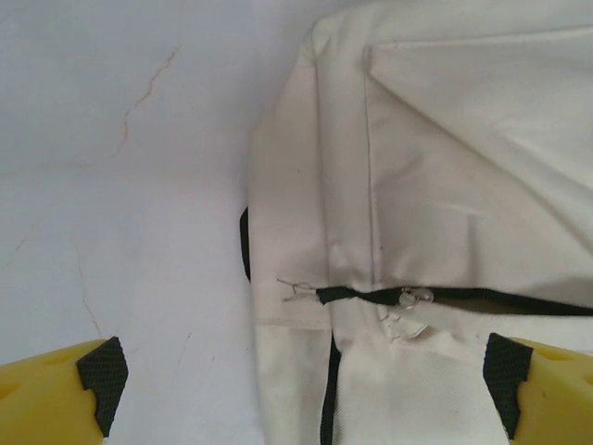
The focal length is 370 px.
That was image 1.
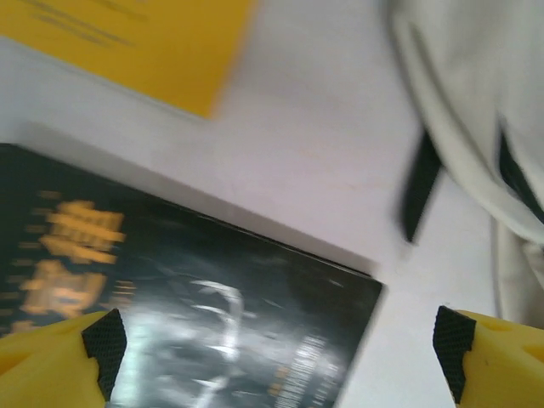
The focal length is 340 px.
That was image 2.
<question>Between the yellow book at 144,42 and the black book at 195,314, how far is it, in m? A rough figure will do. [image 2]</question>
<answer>0.13 m</answer>
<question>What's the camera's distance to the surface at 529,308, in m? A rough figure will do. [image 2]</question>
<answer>0.22 m</answer>
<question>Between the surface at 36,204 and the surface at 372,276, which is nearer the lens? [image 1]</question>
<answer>the surface at 372,276</answer>
